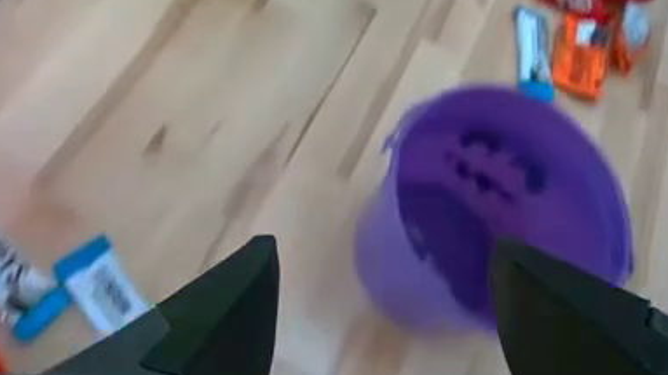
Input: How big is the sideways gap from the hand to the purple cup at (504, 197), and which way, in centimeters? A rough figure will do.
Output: right by 11
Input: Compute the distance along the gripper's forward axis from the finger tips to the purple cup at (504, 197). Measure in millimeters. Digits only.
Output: 268
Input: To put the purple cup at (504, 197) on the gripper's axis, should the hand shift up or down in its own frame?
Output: down
